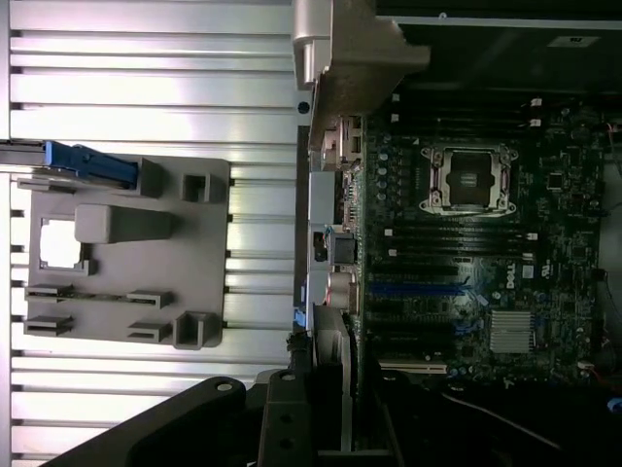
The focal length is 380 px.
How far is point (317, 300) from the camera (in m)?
0.256
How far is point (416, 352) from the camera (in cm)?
40.6
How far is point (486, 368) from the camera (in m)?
0.406
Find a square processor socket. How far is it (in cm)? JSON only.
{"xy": [469, 174], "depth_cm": 39.7}
